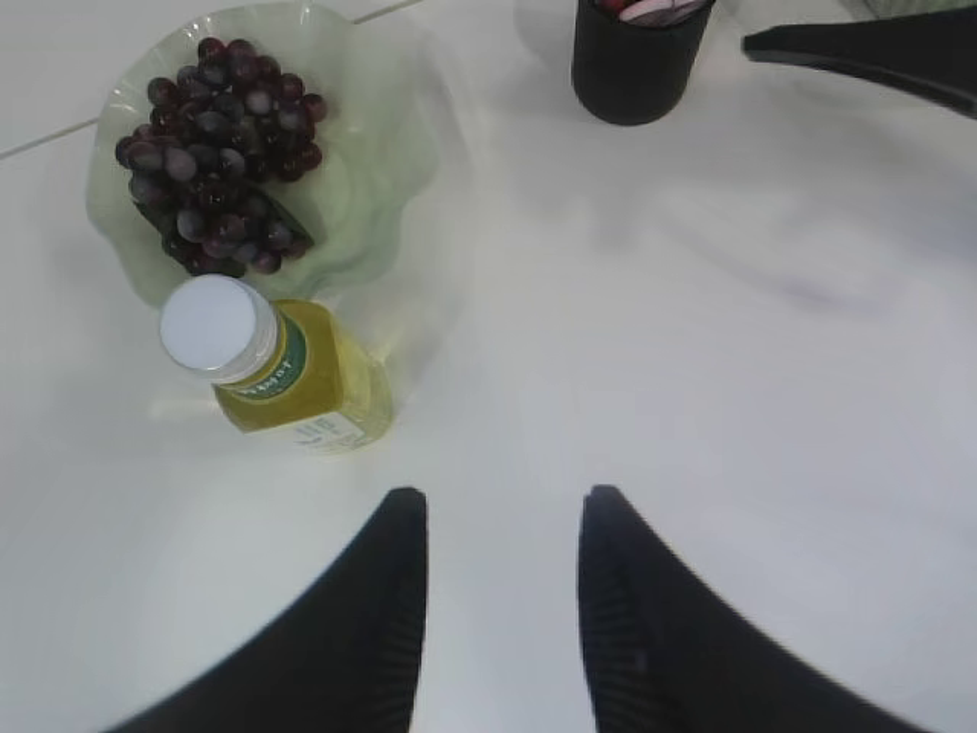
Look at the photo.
Is the gripper currently to the right of the bottle at column 290, row 376, so that it must move left?
[A] Yes
[B] No
=> A
40 cm forward along the gripper axis — would that still leave it short of the bottle at column 290, row 376?
[A] Yes
[B] No
=> B
